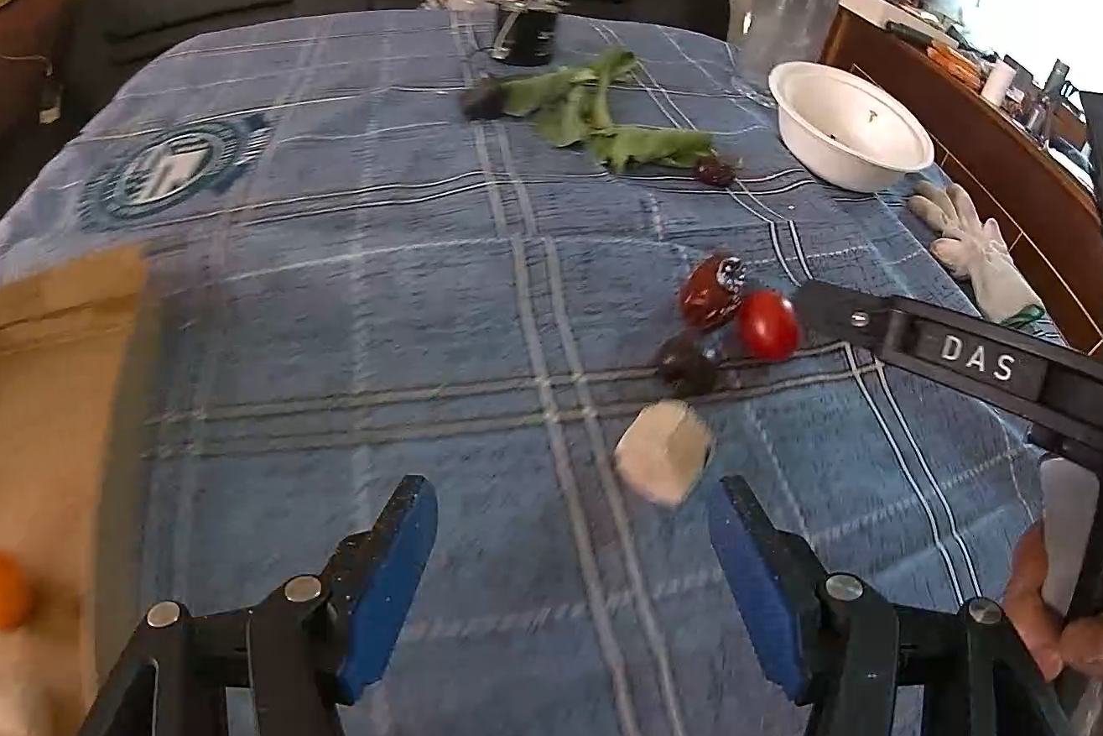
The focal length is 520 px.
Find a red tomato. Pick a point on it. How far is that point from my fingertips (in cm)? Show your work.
Where the fingertips would meet: at (573, 483), depth ≈ 13.1 cm
Red tomato: at (769, 331), depth ≈ 21.4 cm
Forward = object depth − fingertip depth = 21.4 − 13.1 = 8.3 cm
Right of the fingertips ≈ 8.5 cm
Down from the fingertips ≈ -4.3 cm
Straight-line distance = √(forward² + right² + down²) = √(8.3² + 8.5² + (-4.3)²) = 12.6 cm
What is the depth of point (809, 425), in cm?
20.7
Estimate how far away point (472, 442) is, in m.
0.179
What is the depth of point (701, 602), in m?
0.153
